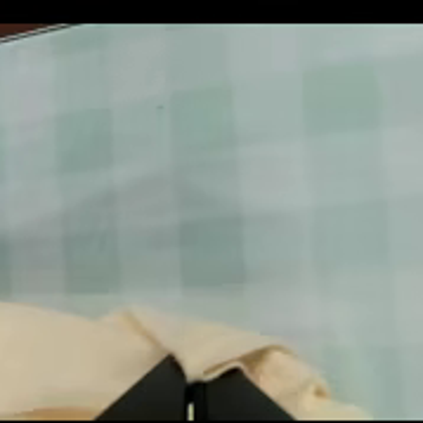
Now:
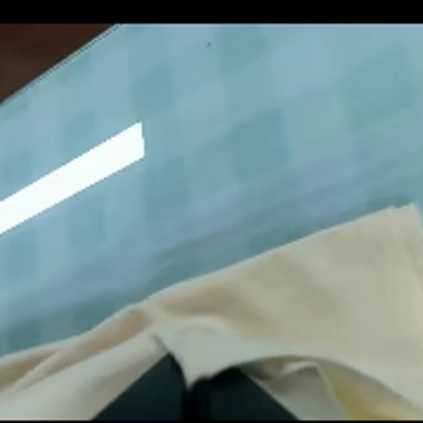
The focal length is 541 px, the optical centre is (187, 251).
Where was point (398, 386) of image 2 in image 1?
out of view
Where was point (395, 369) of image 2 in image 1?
out of view
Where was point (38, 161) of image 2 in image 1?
out of view
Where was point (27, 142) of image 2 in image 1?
out of view
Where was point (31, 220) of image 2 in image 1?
out of view
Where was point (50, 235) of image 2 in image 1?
out of view
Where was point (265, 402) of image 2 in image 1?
on the gripper
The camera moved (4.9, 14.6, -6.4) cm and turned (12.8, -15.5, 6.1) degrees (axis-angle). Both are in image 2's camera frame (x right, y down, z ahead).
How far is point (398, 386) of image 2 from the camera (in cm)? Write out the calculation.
Same point in image 1: out of view, so can't triangulate
Estimated depth ≈ 28.1 cm
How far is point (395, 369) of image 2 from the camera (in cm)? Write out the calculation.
Same point in image 1: out of view, so can't triangulate
Estimated depth ≈ 28.3 cm
